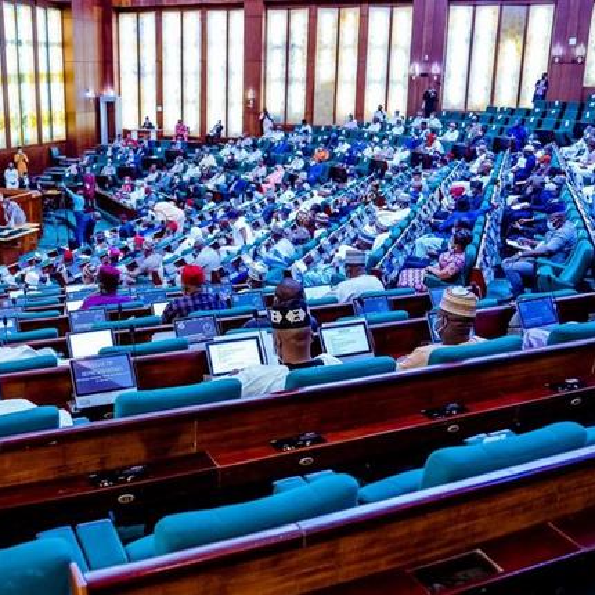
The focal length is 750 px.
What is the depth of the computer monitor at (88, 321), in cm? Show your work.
Edges: (69, 322), (107, 317)
True size ≈ 25.9 cm
Size in the image = √((107 − 69)² + (322 − 317)²) = 38 px
Distance from the camera = focal length × true size ÷ size in the image = 750 × 25.9 ÷ 38 = 511.2 cm
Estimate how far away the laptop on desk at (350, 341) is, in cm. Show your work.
Edges: (321, 342), (371, 336)
True size ≈ 27.3 cm
Size in the image = √((371 − 321)² + (342 − 336)²) = 50 px
Distance from the camera = focal length × true size ÷ size in the image = 750 × 27.3 ÷ 50 = 409.5 cm
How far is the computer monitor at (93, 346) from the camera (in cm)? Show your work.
Edges: (68, 347), (114, 340)
True size ≈ 26.9 cm
Size in the image = √((114 − 68)² + (347 − 340)²) = 47 px
Distance from the camera = focal length × true size ÷ size in the image = 750 × 26.9 ÷ 47 = 429.3 cm
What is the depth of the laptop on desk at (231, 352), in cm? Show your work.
Edges: (206, 359), (262, 348)
True size ≈ 28.9 cm
Size in the image = √((262 − 206)² + (359 − 348)²) = 57 px
Distance from the camera = focal length × true size ÷ size in the image = 750 × 28.9 ÷ 57 = 380.3 cm
